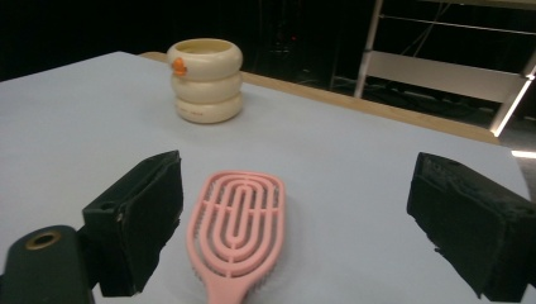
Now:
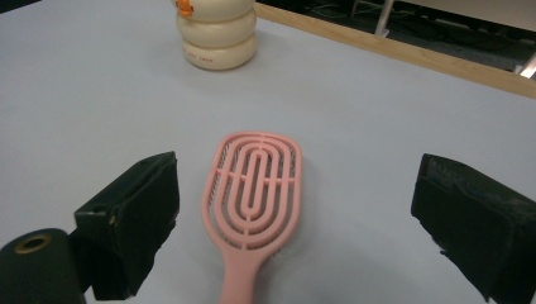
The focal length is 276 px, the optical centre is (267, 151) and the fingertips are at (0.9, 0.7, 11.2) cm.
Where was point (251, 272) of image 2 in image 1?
[235, 299]
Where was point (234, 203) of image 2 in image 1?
[219, 232]
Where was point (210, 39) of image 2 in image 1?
[200, 96]
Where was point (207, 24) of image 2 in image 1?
[199, 83]
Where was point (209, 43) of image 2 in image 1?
[199, 99]
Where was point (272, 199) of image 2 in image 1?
[256, 228]
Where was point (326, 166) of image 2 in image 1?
[310, 203]
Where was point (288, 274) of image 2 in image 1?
out of view
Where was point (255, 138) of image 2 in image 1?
[241, 176]
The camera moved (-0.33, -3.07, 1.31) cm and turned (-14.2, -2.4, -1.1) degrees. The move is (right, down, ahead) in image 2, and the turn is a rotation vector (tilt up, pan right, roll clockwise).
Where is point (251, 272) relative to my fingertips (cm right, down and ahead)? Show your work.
In image 1: (235, 299)
Lens distortion: small
With the camera's turn undone = (235, 299) rotated by (14.2, 2.4, 1.1) degrees = (247, 219)
Disparity in y = 219 − 272 = -53 px
Pixels from centre = 219 − 151 = 68 px
Depth = (focal length × move down − pixels from centre × move ahead) / disparity = (276 × (-3.07) − 68 × 1.31) / (-53) = (-847.32 − 89.08) / (-53) = -936.4 / (-53) = 17.7 cm
Right of the camera = (x − centre x) × depth / focal length = (251 − 267) × 17.7 / 276 = -1.0 cm
Down from the camera = (y − centre y) × depth / focal length = (272 − 151) × 17.7 / 276 = 7.8 cm
Offset = (right, down, depth) − fingertips = (-1.0, 7.8, 17.7) − (0.9, 0.7, 11.2) = (-1.9, 7.1, 6.5) cm
If I closed now, would that point be between the fingertips? no
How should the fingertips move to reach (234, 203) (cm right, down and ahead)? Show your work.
In image 1: (219, 232)
Lens distortion: small
With the camera's turn undone = (219, 232) rotated by (14.2, 2.4, 1.1) degrees = (232, 160)
Disparity in y = 160 − 203 = -43 px
Pixels from centre = 160 − 151 = 9 px
Depth = (focal length × move down − pixels from centre × move ahead) / disparity = (276 × (-3.07) − 9 × 1.31) / (-43) = (-847.32 − 11.79) / (-43) = -859.11 / (-43) = 20.0 cm
Right of the camera = (x − centre x) × depth / focal length = (234 − 267) × 20.0 / 276 = -2.4 cm
Down from the camera = (y − centre y) × depth / focal length = (203 − 151) × 20.0 / 276 = 3.8 cm
Offset = (right, down, depth) − fingertips = (-2.4, 3.8, 20.0) − (0.9, 0.7, 11.2) = (-3.3, 3.1, 8.8) cm
If I closed now, would that point be between the fingertips? no
